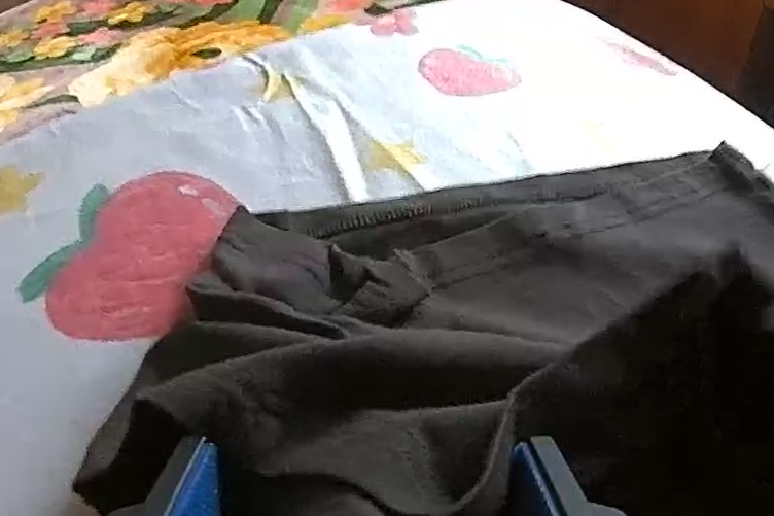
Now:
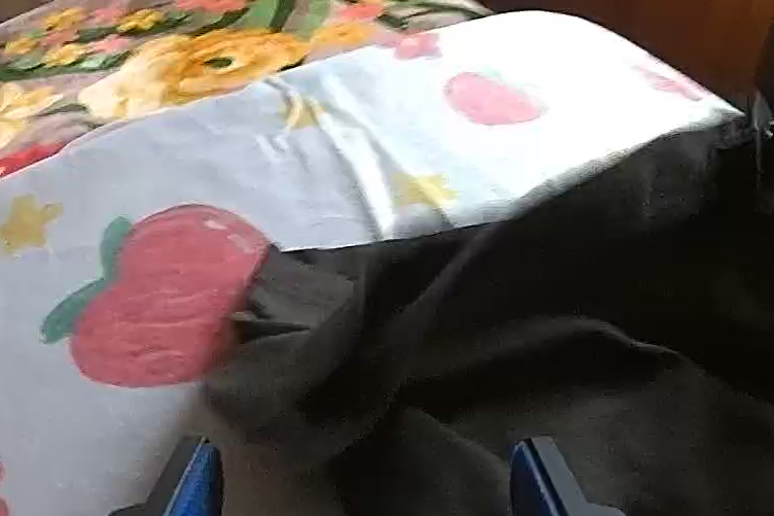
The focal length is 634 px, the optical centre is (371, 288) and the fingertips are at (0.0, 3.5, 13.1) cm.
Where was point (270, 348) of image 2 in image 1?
[239, 309]
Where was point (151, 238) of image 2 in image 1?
[127, 202]
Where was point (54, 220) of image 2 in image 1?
[35, 188]
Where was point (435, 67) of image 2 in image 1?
[411, 43]
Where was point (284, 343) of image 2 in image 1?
[254, 304]
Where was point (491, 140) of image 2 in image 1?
[462, 109]
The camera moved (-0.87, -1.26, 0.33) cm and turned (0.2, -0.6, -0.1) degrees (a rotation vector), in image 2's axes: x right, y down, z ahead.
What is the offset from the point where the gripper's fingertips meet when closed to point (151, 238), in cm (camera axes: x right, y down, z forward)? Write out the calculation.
Same point in image 1: (127, 202)
Lens distortion: too large to triangulate
Estimated depth: about 21.6 cm
Right of the camera: about -7.8 cm
Down from the camera: about -1.8 cm
From the fingertips = (right, down, depth) - fingertips = (-7.8, -1.8, 21.6) - (0.0, 3.5, 13.1) = (-7.8, -5.3, 8.5) cm
If I closed now, would that point be between the fingertips? no
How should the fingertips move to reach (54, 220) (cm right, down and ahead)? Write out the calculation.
Same point in image 1: (35, 188)
Lens distortion: too large to triangulate
Estimated depth: about 22.2 cm
Right of the camera: about -12.2 cm
Down from the camera: about -2.6 cm
From the fingertips = (right, down, depth) - fingertips = (-12.2, -2.6, 22.2) - (0.0, 3.5, 13.1) = (-12.2, -6.1, 9.1) cm
If I closed now, would that point be between the fingertips? no
